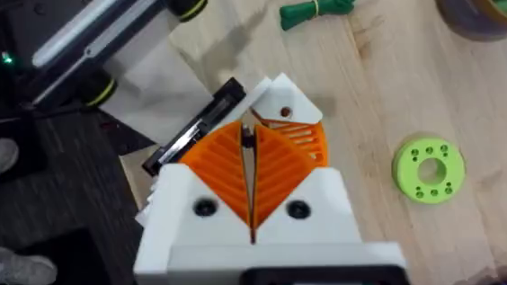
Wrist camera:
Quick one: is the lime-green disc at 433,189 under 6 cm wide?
no

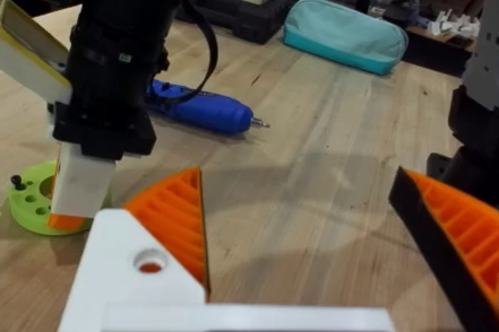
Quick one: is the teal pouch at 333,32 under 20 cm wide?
yes

